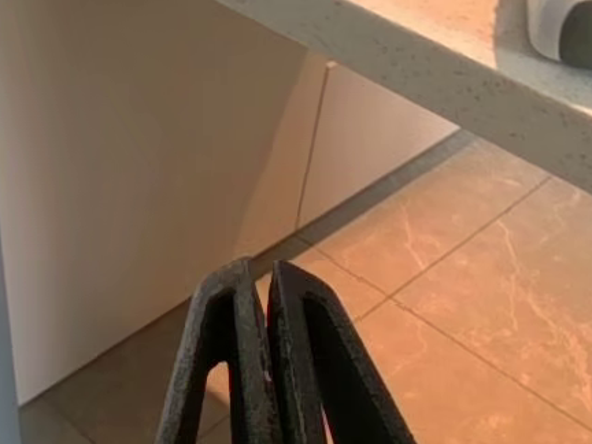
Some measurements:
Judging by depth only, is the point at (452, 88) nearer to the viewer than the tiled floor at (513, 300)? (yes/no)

yes

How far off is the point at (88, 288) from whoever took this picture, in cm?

119.1cm

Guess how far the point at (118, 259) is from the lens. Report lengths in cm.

121.6cm

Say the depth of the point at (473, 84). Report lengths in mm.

525mm

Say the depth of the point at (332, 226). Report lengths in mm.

1758mm

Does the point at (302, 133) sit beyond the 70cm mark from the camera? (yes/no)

yes

